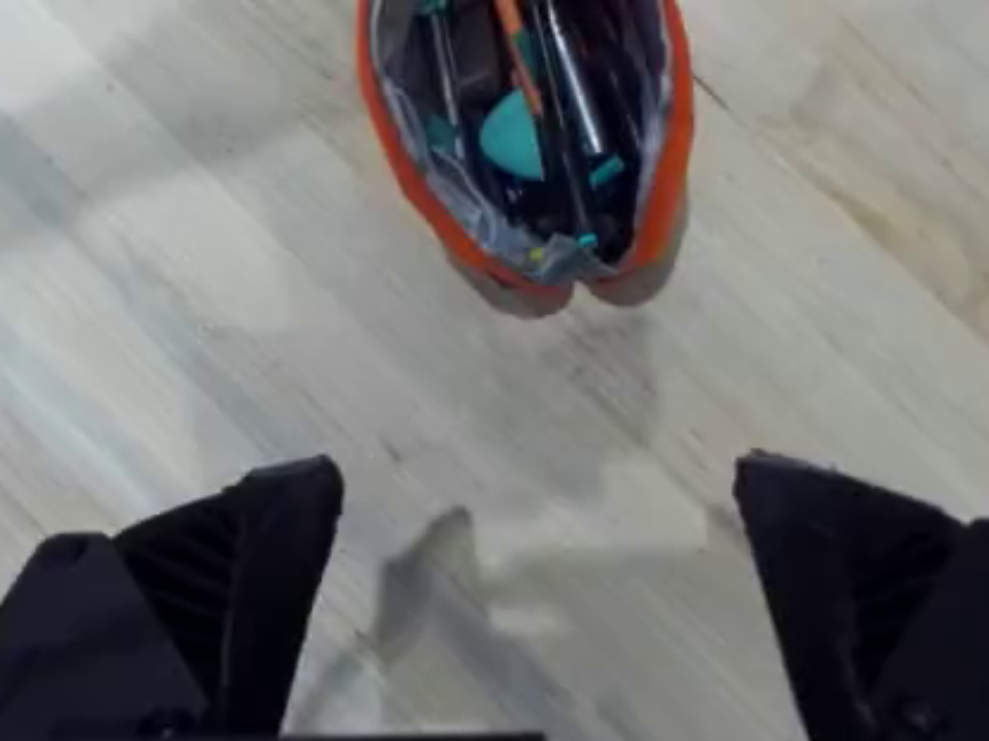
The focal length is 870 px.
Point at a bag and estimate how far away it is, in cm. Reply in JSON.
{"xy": [456, 79], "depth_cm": 35.6}
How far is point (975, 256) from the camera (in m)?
0.38
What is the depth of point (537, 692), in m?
0.36
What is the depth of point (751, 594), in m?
0.36
